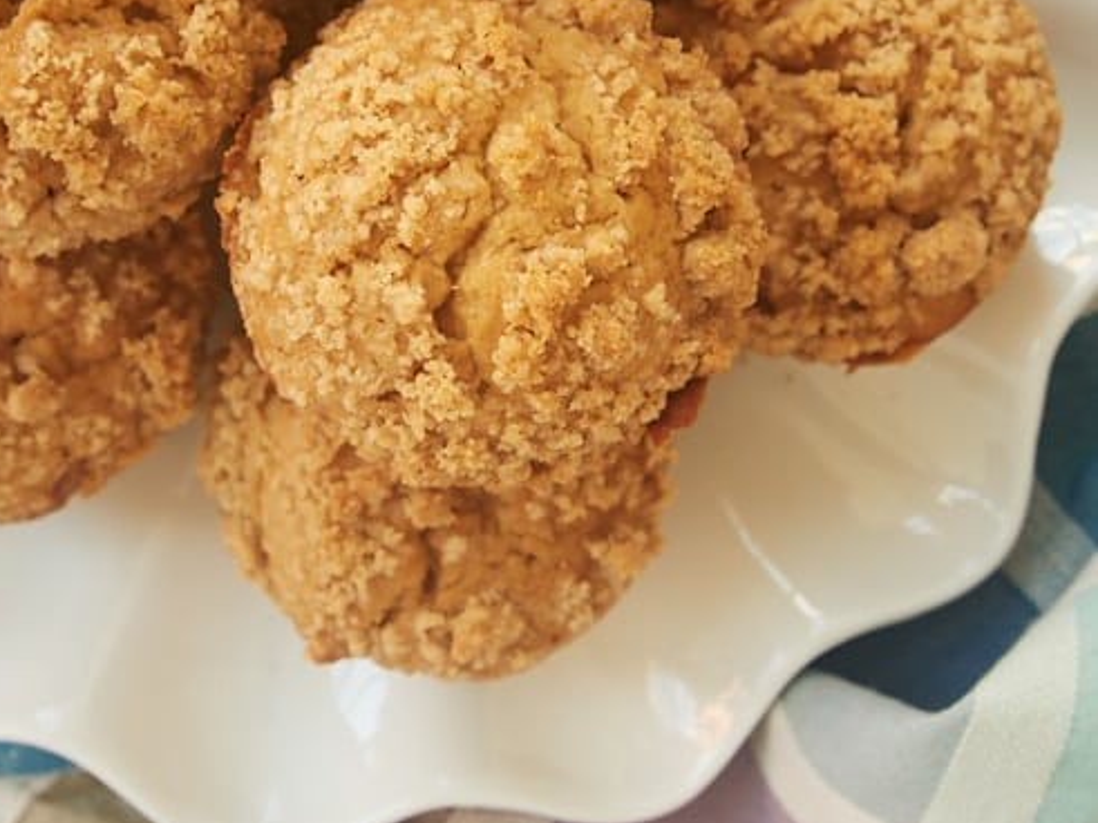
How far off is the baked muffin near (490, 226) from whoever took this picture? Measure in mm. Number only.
381

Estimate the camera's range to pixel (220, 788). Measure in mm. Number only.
474

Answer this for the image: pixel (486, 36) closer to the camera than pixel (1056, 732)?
Yep.

